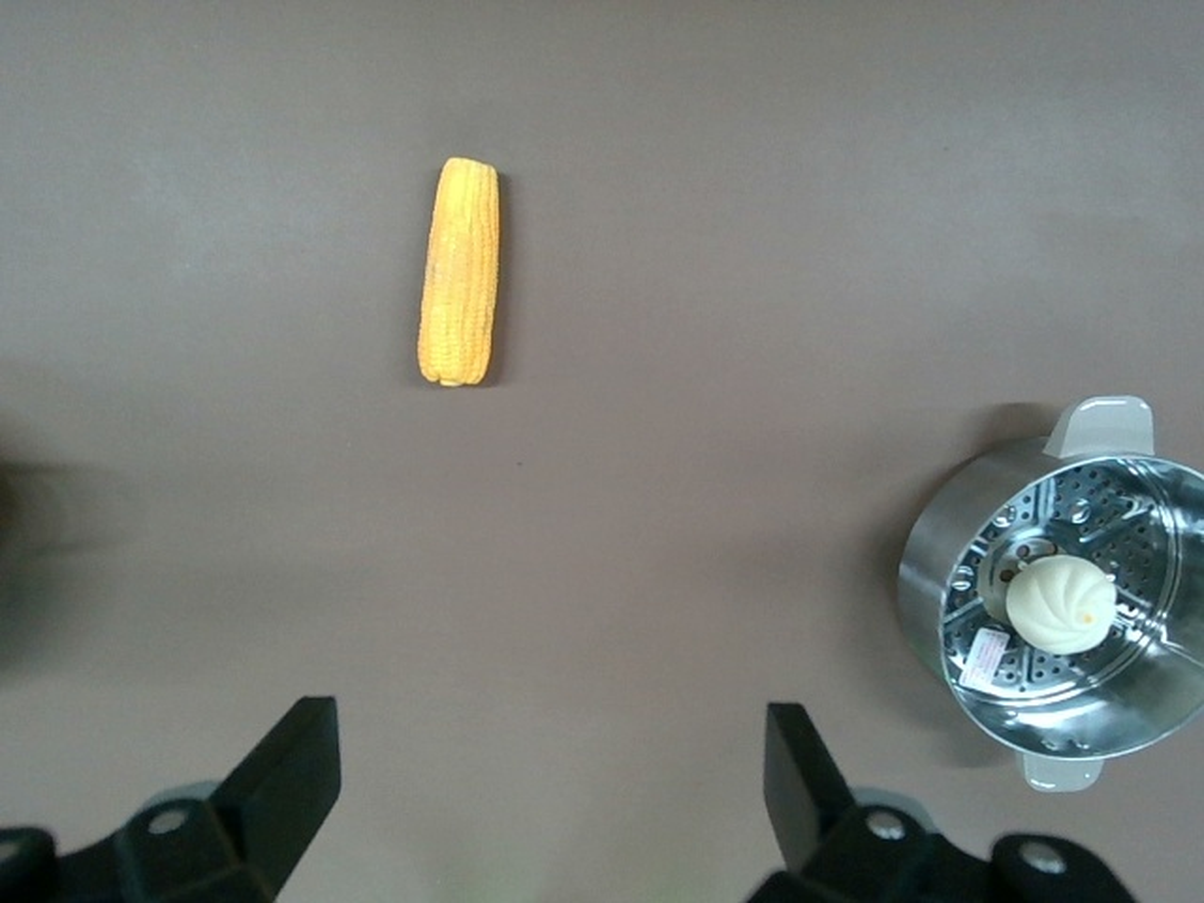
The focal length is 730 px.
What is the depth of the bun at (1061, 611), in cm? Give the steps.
Actual size ≈ 7.9 cm
Edge pixels: (1061, 555), (1061, 655)
Size in the image = 655 - 555 = 100 px
Distance from the camera = focal length × actual size / size in the image = 730 × 7.9 / 100 = 57.7 cm
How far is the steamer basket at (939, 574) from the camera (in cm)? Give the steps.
Actual size ≈ 25.9 cm
Edge pixels: (988, 452), (1168, 735)
Size in the image = √((1168 - 988)² + (735 - 452)²) = 335 px
Distance from the camera = focal length × actual size / size in the image = 730 × 25.9 / 335 = 56.4 cm
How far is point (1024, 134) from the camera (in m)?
0.53
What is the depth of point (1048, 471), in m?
0.50
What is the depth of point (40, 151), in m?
0.51
